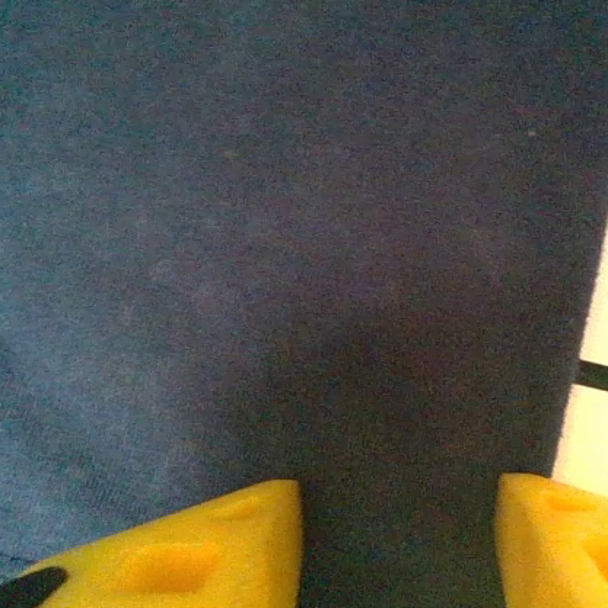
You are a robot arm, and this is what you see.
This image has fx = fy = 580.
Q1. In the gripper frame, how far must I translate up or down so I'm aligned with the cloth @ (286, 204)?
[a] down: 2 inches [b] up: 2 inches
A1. b

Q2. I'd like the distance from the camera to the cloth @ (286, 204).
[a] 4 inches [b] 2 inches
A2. a

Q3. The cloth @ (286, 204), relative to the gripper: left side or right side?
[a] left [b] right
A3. a

